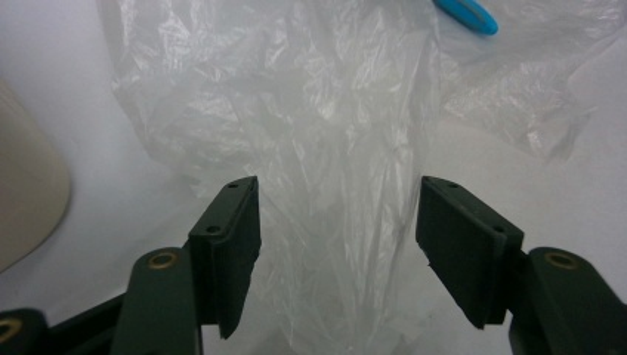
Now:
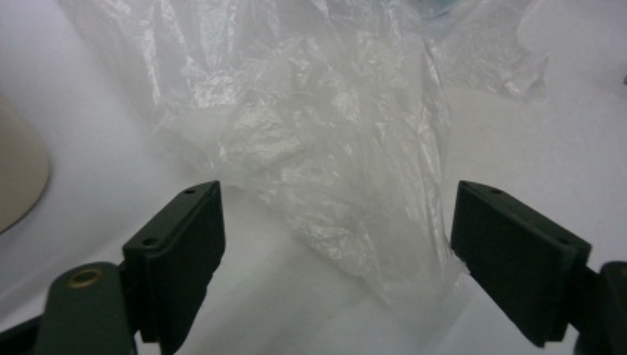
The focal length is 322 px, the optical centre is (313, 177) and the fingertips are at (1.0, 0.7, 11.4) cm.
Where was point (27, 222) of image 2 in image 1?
[47, 248]
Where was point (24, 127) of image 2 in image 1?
[44, 143]
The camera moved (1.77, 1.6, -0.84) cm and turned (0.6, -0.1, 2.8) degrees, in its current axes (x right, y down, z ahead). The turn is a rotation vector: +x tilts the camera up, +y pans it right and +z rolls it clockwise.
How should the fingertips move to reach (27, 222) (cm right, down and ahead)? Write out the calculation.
Same point in image 1: (47, 248)
Lens distortion: small
With the camera's turn undone = (47, 248) rotated by (-0.6, 0.1, -2.8) degrees = (51, 264)
Parallax in y = 264 − 222 = 42 px
Pixels from centre = 264 − 177 = 87 px
Depth = (focal length × move down − pixels from centre × move ahead) ÷ parallax = (322 × 1.6 − 87 × (-0.84)) ÷ 42 = (515.2 − (-73.08)) ÷ 42 = 588.28 ÷ 42 = 14.0 cm
Right of the camera ≈ -12.6 cm
Down from the camera ≈ 2.0 cm
Offset = (right, down, depth) − fingertips = (-12.6, 2.0, 14.0) − (1.0, 0.7, 11.4) = (-13.6, 1.3, 2.6) cm
Between the fingers? no
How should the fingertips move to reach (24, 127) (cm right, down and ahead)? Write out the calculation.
Same point in image 1: (44, 143)
Lens distortion: small
With the camera's turn undone = (44, 143) rotated by (-0.6, 0.1, -2.8) degrees = (44, 160)
Parallax in y = 160 − 127 = 33 px
Pixels from centre = 160 − 177 = -17 px
Depth = (focal length × move down − pixels from centre × move ahead) ÷ parallax = (322 × 1.6 − (-17) × (-0.84)) ÷ 33 = (515.2 − 14.28) ÷ 33 = 500.92 ÷ 33 = 15.2 cm
Right of the camera ≈ -13.8 cm
Down from the camera ≈ -2.4 cm
Offset = (right, down, depth) − fingertips = (-13.8, -2.4, 15.2) − (1.0, 0.7, 11.4) = (-14.8, -3.1, 3.8) cm
Between the fingers? no
